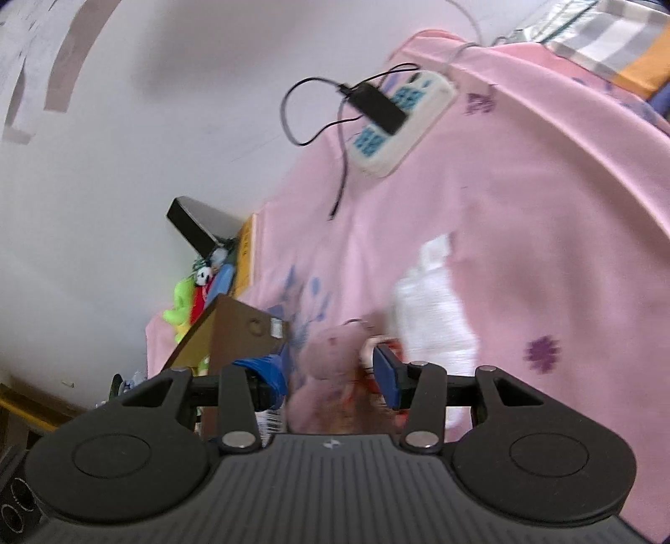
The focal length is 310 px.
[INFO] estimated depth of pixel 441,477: 46mm.
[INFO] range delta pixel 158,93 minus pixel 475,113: 203mm.
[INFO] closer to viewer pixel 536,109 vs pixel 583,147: Pixel 583,147.
